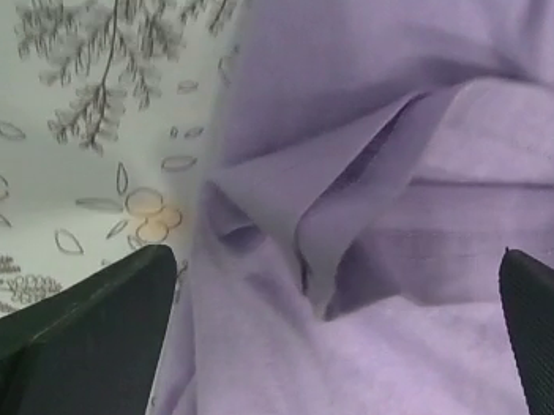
The spot at (144, 330) has a depth from the camera of 13.5 centimeters.
Along the camera's viewing axis, the spot at (209, 335) is 17.2 centimeters out.
Seen from the camera, of the spot at (128, 56) and the spot at (78, 317) the further one is the spot at (128, 56).
The spot at (444, 261) has a depth from the camera of 16.1 centimeters.
